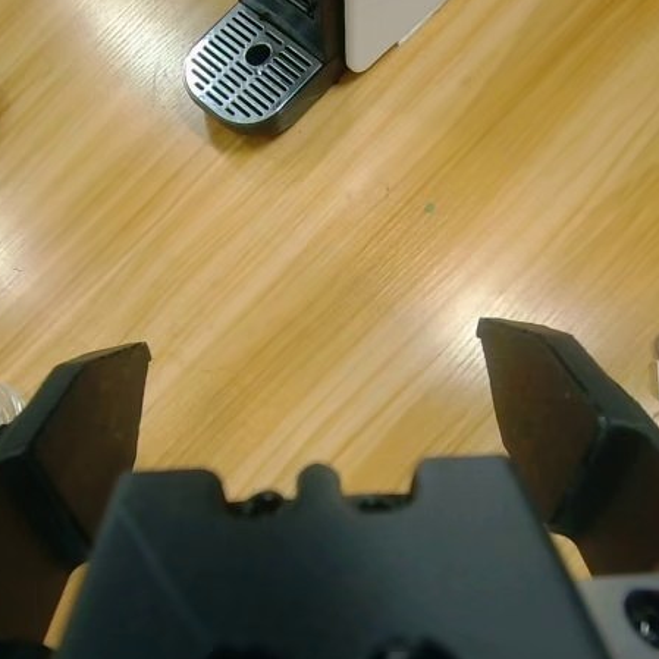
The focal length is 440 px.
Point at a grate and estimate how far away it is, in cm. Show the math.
Pixel: (245, 68)
Edge pixels: (208, 110), (281, 31)
Apparent size = √((281 − 208)² + (110 − 31)²) = 108 px
True size ≈ 7.6 cm
Distance = focal length × true size ÷ apparent size = 440 × 7.6 ÷ 108 = 31.0 cm
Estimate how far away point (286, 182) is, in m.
0.314
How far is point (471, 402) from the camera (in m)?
0.283
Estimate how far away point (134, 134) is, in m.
0.330
